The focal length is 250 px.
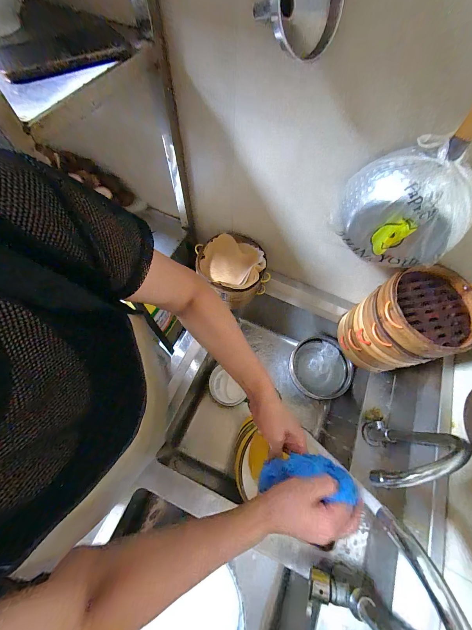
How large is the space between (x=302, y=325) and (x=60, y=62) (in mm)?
785

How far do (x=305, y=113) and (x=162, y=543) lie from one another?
25.85 inches

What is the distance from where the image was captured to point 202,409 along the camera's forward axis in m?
0.87

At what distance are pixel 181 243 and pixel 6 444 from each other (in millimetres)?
598

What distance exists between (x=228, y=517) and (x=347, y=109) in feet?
2.07

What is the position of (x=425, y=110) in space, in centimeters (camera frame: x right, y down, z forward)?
(30.6, -33.1, 37.7)

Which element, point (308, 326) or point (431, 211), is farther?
point (308, 326)

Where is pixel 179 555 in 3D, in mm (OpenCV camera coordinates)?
(-66, 283, 315)

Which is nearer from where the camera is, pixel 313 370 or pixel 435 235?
pixel 435 235

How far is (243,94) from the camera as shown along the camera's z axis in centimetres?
41.7

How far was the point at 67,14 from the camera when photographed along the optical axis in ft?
1.28

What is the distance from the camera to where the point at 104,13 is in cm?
37.8

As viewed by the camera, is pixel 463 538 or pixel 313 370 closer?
pixel 463 538

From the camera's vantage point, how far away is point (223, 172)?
65.1 cm

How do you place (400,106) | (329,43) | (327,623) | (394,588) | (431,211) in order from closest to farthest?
(329,43)
(431,211)
(400,106)
(394,588)
(327,623)

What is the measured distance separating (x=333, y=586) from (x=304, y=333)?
595mm

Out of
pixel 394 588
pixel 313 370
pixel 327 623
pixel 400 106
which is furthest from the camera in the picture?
pixel 313 370

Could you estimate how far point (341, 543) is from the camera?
525 mm

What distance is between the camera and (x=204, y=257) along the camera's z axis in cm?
66.3

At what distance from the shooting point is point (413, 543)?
0.30 metres

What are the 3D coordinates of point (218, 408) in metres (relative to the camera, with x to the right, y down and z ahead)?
(-0.057, 0.318, 0.881)

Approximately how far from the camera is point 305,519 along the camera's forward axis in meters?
0.32

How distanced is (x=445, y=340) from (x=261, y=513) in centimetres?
42.6
